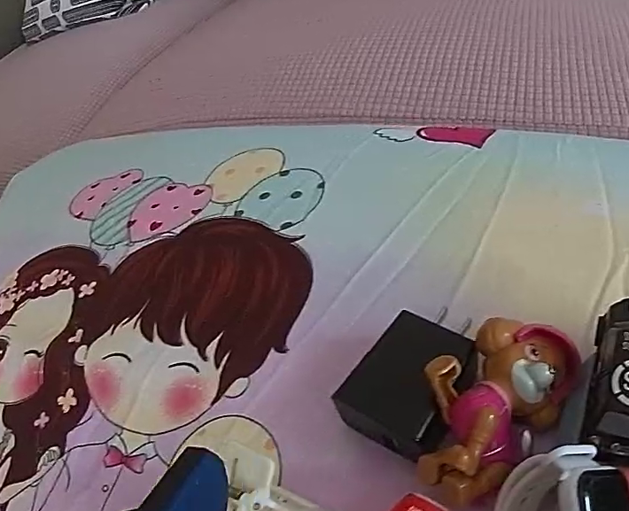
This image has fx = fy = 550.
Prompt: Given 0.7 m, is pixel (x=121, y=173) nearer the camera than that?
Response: Yes.

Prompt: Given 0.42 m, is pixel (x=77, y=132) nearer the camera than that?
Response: No.

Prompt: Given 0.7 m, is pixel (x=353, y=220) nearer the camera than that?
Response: Yes.

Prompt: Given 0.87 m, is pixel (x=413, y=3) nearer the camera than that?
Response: Yes.

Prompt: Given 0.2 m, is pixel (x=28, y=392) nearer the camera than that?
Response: No.

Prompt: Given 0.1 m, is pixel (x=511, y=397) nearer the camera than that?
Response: No.

